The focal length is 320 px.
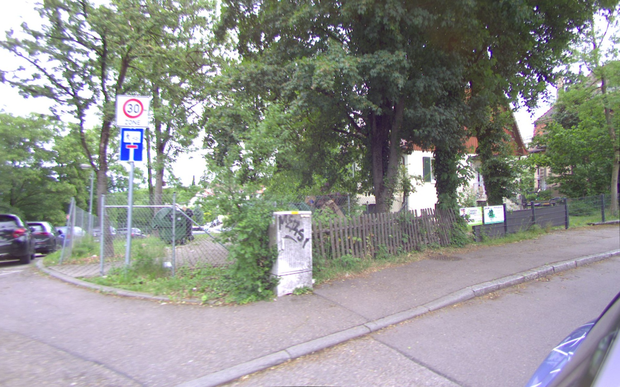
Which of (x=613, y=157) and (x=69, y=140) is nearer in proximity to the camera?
(x=69, y=140)

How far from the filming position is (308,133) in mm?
10175

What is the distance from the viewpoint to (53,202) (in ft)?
133

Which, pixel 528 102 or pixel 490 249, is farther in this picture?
pixel 528 102

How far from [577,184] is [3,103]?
76.8m

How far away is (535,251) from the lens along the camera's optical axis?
7.01 meters

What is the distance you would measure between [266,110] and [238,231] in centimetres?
160

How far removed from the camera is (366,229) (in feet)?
20.7

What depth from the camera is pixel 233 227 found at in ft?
13.7

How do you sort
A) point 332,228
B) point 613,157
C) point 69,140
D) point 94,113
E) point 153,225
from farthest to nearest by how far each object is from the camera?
1. point 613,157
2. point 153,225
3. point 69,140
4. point 94,113
5. point 332,228

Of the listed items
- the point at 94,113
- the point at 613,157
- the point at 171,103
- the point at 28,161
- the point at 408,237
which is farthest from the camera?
the point at 28,161

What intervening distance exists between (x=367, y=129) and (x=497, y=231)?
505 cm

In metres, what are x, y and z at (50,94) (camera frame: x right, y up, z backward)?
(-6.67, 2.41, -8.39)

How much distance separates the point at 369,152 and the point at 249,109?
448 cm

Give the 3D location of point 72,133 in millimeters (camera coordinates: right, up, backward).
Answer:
(-6327, 1475, -8681)

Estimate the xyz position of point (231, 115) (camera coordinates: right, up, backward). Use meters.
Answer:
(-1.85, 1.76, -7.94)

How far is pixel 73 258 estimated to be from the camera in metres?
8.38

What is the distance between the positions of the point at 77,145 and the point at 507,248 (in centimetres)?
1135

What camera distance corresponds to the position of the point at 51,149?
40.5 meters

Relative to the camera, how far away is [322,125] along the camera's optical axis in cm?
950

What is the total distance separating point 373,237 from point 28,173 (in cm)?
4401

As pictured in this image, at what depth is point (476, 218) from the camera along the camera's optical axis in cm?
885

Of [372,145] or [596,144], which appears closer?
[372,145]
